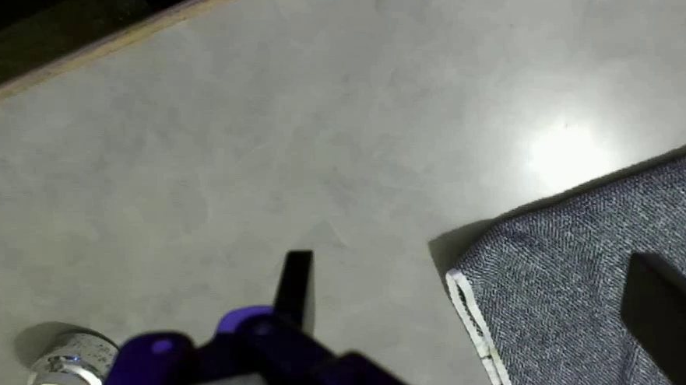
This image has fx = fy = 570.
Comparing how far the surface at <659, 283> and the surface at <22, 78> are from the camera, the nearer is the surface at <659, 283>.
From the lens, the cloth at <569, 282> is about 479 mm away.
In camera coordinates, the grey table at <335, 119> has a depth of 453 mm.
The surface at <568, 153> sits 450 mm from the camera.
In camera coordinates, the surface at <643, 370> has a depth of 498 mm.
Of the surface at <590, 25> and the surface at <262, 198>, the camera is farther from the surface at <262, 198>.
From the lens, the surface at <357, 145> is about 460 mm away.
